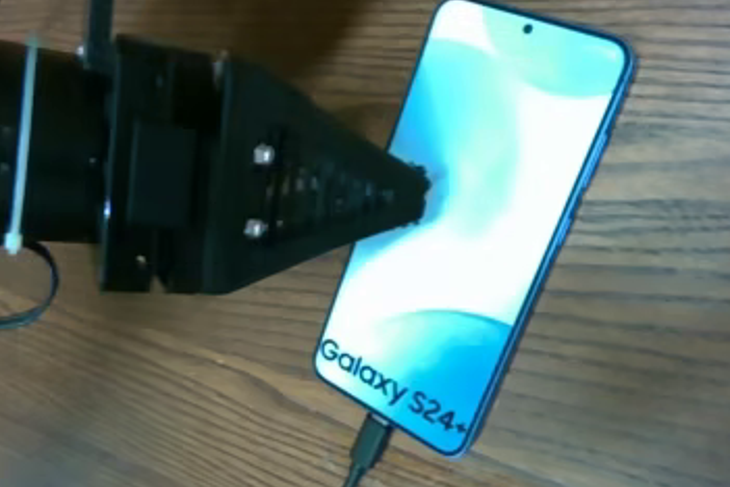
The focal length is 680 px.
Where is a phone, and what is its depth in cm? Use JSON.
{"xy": [523, 75], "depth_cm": 22.8}
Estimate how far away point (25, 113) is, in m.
0.171
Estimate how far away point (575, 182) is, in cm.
22.3
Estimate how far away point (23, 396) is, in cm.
39.4
